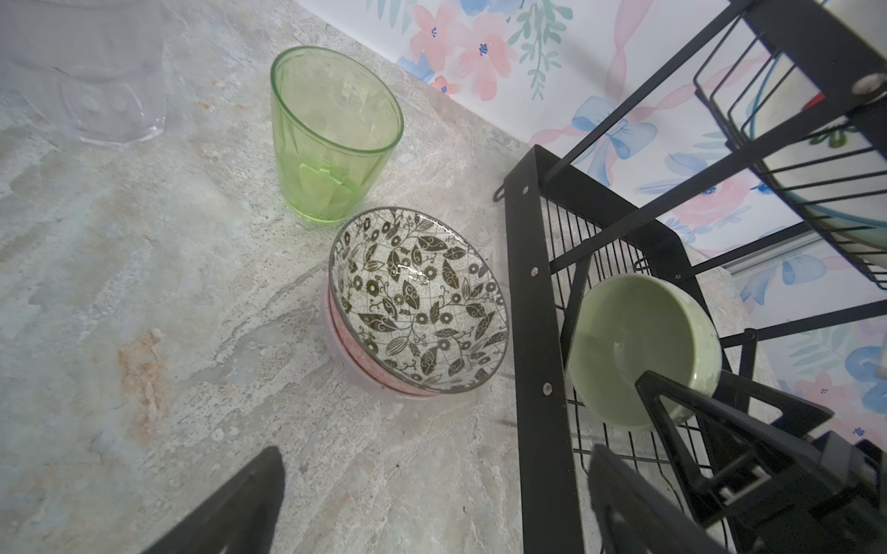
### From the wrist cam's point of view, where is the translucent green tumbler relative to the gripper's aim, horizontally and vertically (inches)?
2.3 to the left, 4.0 up

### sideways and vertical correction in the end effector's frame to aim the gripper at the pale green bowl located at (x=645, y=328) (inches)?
6.9 to the right, 2.2 down

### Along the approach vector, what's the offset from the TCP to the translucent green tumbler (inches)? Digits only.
8.1

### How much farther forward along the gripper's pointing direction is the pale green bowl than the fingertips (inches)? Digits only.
5.9

